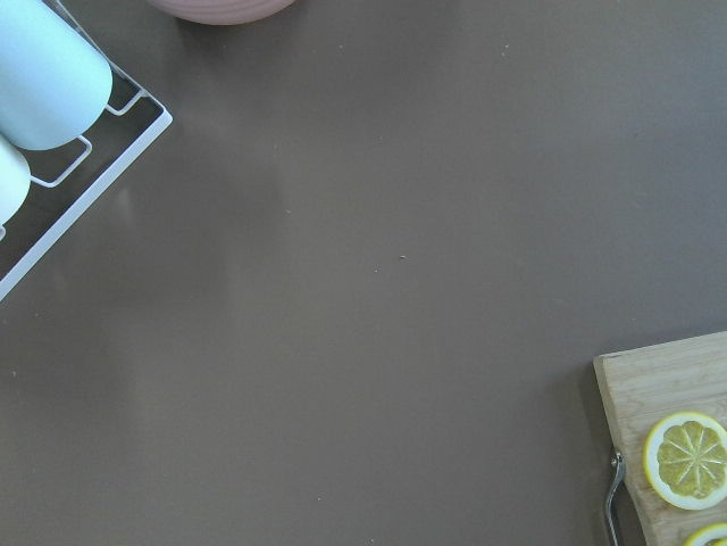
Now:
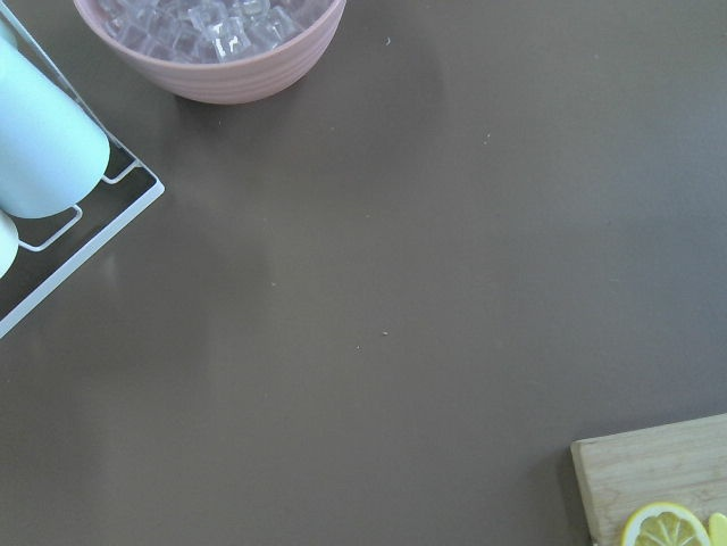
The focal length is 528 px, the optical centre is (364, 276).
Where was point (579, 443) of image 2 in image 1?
[602, 357]
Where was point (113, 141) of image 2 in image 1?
[116, 71]
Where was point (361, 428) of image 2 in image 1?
[382, 350]
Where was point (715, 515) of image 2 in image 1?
out of view
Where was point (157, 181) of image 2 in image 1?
[164, 111]
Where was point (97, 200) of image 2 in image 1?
[105, 134]
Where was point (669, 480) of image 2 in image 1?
[694, 391]
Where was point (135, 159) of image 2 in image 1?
[141, 89]
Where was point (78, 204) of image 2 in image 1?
[85, 135]
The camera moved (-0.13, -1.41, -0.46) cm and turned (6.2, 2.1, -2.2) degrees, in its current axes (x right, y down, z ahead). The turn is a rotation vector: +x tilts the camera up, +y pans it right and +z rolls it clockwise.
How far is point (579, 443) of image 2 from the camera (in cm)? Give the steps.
Same point in image 1: (602, 357)
Lens distortion: small
Without the rotation = (602, 357) rotated by (-6.2, -2.1, 2.2) degrees = (580, 424)
Shift in y = 424 - 443 = -19 px
Pixels from centre = 424 - 276 = 148 px
Depth = (focal length · move down - pixels from centre · move ahead) / shift = (528 · (-1.41) - 148 · (-0.46)) / (-19) = (-744.48 - (-68.08)) / (-19) = -676.4 / (-19) = 35.6 cm
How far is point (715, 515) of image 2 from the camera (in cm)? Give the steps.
Same point in image 1: out of view, so can't triangulate
Depth ≈ 33.7 cm
